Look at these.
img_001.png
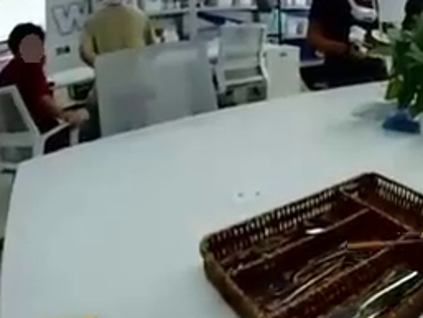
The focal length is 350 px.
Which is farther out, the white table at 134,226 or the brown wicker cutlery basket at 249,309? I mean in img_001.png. My answer is the white table.
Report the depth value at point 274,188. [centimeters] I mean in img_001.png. Point 274,188 sits about 63.4 cm away.
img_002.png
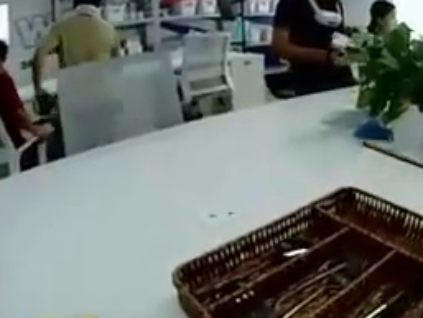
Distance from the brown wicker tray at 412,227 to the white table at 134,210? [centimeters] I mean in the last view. Best guess: 48.1 cm.
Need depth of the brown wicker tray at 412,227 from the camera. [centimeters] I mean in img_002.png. The brown wicker tray at 412,227 sits about 46.7 cm away.
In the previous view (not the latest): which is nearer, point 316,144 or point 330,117 Point 316,144 is the nearer one.
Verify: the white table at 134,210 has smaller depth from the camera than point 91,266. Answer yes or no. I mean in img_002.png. No.
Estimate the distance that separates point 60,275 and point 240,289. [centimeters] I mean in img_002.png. The distance is about 26.9 cm.
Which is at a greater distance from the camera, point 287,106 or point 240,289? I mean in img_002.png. My answer is point 287,106.
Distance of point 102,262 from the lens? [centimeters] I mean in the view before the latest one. It's 47.5 cm away.
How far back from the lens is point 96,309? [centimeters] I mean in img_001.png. The camera is 39.8 cm from point 96,309.
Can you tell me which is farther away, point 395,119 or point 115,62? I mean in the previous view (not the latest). My answer is point 115,62.
